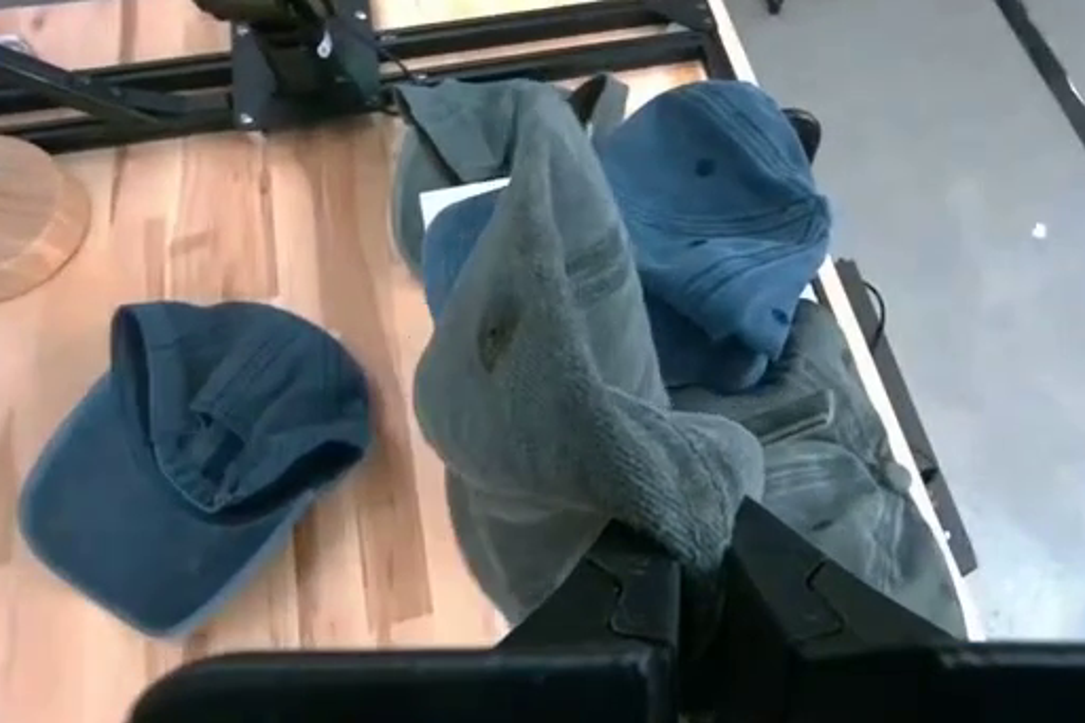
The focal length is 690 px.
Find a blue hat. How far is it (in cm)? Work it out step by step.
Pixel: (206, 440)
Edge pixels: (116, 614), (278, 310)
Span in the image = √((278 - 116)² + (614 - 310)²) = 344 px
Physical span ≈ 22.6 cm
Distance from the camera = focal length × physical span / span in the image = 690 × 22.6 / 344 = 45.3 cm
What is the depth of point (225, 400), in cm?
48.3
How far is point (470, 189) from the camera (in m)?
0.413
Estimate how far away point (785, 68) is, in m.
1.848
